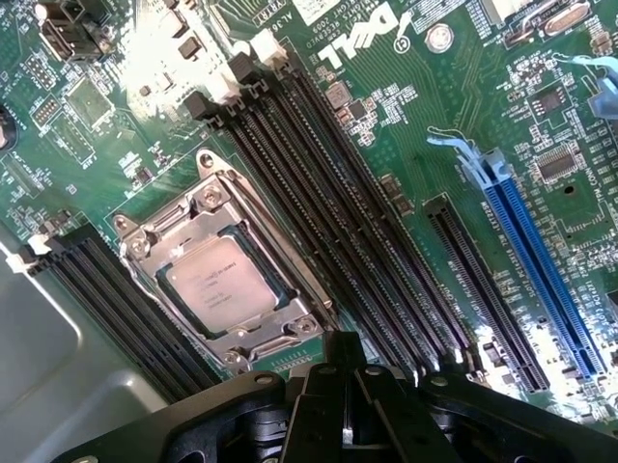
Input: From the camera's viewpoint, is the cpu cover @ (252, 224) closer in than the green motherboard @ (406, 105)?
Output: No.
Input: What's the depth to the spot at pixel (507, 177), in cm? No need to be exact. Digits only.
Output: 11
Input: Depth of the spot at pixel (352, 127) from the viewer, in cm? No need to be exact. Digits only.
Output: 13
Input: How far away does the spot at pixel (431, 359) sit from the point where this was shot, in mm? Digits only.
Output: 162
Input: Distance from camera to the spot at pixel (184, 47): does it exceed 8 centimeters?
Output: Yes.
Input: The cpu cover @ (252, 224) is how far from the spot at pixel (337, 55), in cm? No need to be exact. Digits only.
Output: 7
